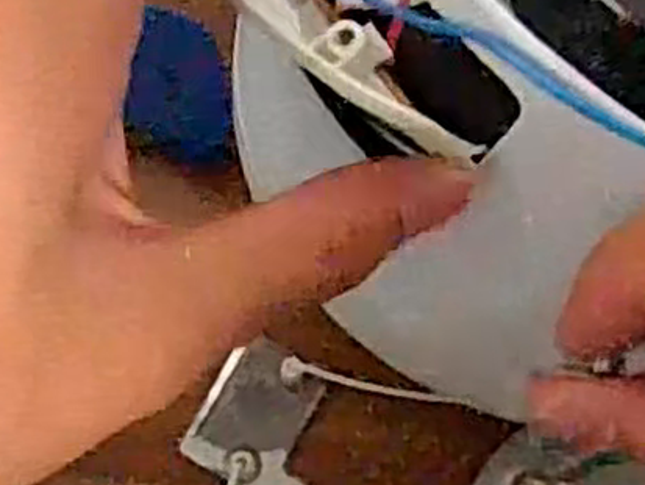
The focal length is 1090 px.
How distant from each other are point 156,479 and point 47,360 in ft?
0.62

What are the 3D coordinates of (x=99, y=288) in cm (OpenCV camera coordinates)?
(-3.4, 0.7, 16.4)

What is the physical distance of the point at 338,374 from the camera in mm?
359

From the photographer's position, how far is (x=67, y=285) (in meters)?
0.16

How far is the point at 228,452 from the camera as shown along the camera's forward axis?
34.7cm

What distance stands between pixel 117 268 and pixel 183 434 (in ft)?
0.63

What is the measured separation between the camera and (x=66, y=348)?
164 millimetres

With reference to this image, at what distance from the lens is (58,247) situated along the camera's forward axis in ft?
0.52

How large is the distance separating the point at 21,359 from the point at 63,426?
0.01m

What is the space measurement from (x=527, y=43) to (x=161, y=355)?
0.08 meters

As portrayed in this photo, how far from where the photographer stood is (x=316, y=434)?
0.35 m

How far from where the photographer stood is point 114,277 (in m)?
0.17

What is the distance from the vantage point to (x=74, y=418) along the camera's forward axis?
0.17 metres

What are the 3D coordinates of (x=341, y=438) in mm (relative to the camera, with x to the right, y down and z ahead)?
(5, 62, 354)

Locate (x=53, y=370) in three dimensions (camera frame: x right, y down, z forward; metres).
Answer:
(-0.041, 0.020, 0.164)

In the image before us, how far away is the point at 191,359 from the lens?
0.18 metres
